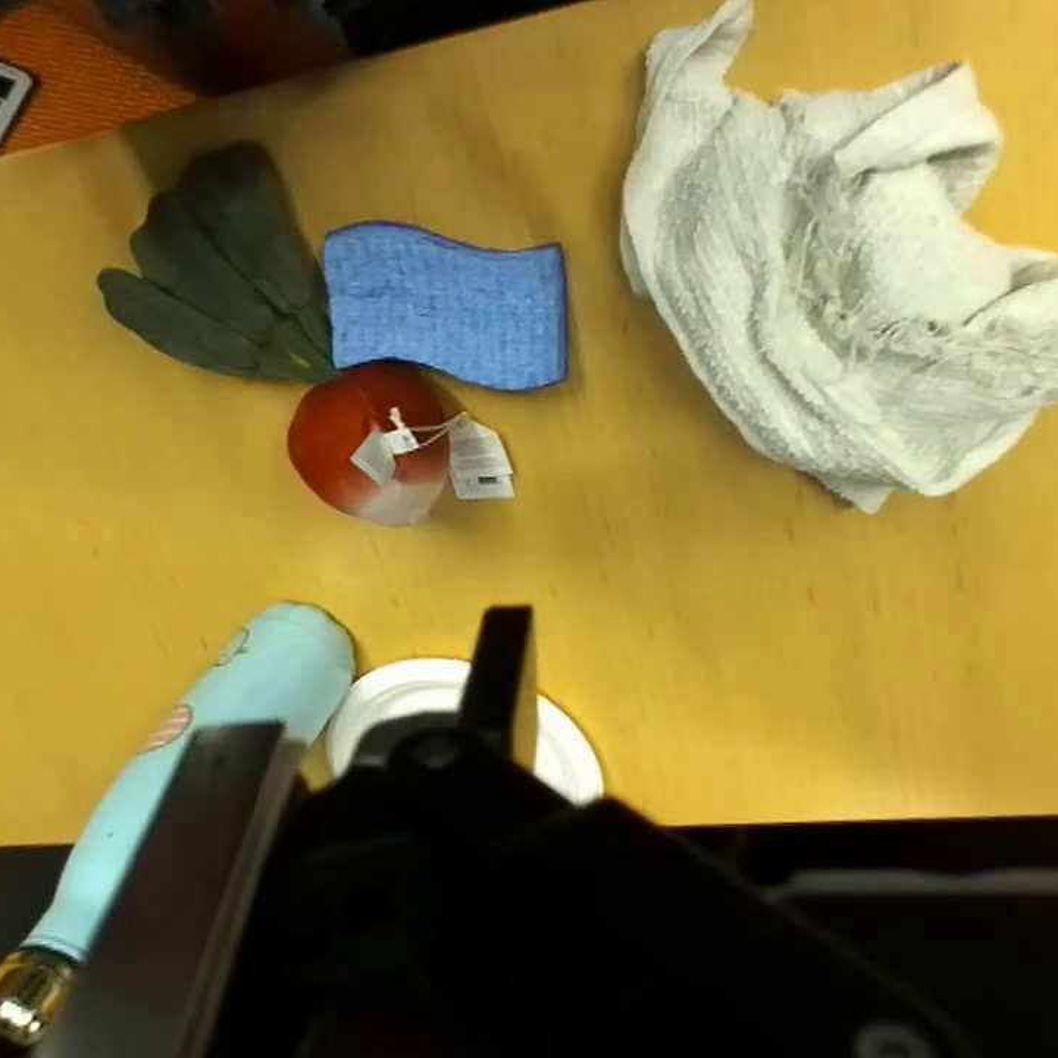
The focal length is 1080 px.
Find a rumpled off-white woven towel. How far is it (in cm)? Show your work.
Location: (863, 296)
Opposite edges: (692, 371), (995, 122)
Span in the image = √((995 - 692)² + (371 - 122)²) = 392 px
Real span ≈ 14.9 cm
Depth = focal length · real span / span in the image = 1080 · 14.9 / 392 = 41.1 cm
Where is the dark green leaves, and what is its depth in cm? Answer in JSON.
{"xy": [224, 274], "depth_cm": 51.4}
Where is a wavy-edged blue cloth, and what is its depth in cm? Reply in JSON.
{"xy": [448, 306], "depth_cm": 50.1}
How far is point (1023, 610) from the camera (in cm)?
54.5
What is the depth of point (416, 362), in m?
0.512
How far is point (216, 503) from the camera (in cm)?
61.5
